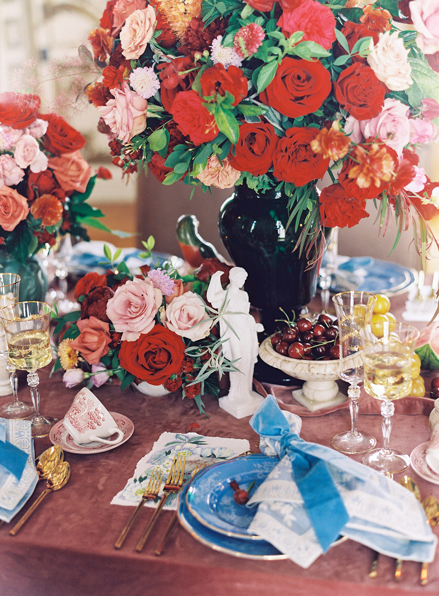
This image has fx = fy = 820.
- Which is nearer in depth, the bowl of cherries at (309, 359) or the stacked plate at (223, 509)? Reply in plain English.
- The stacked plate.
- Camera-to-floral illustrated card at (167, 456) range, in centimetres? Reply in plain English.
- The floral illustrated card at (167, 456) sits about 108.3 cm away.
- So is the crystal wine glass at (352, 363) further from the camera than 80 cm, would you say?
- yep
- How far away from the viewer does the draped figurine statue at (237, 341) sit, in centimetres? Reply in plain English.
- Its depth is about 117.5 cm.
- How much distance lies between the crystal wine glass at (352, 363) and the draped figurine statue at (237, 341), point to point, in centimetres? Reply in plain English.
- About 17.8 cm, straight-line.
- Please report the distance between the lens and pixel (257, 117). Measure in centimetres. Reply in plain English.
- Its depth is about 109.6 cm.
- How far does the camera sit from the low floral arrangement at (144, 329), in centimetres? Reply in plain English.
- I'd say 116.7 cm.
